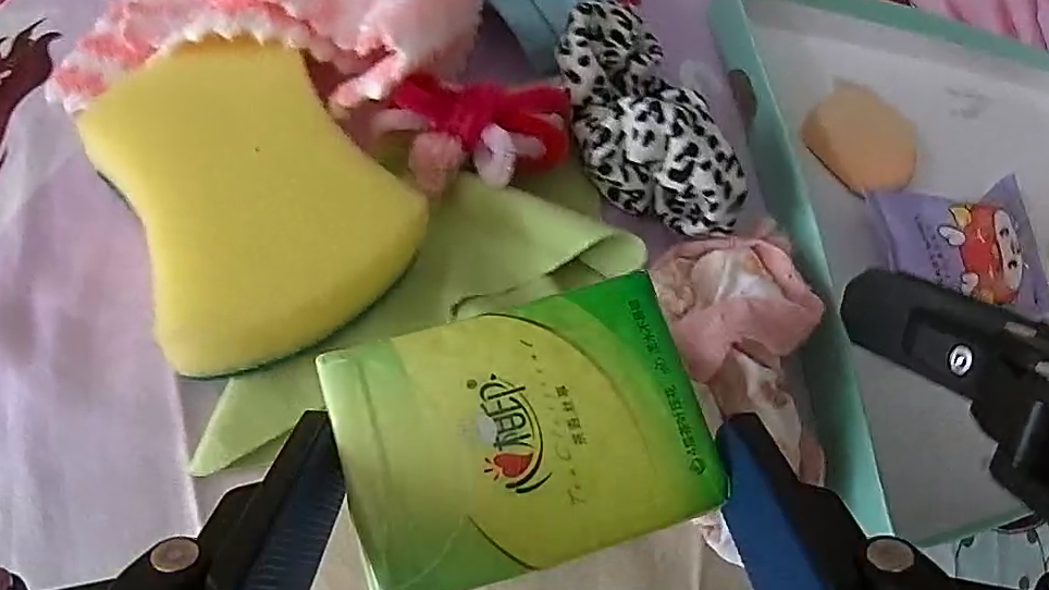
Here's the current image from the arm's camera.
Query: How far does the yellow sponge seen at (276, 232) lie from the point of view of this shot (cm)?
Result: Approx. 15.7 cm.
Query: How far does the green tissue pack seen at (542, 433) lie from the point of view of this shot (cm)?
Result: Approx. 10.6 cm.
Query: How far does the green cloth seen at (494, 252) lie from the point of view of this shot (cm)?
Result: Approx. 19.4 cm.
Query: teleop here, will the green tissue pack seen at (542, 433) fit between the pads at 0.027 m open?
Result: No.
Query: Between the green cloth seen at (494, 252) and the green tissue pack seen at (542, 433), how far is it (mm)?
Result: Approx. 93 mm.
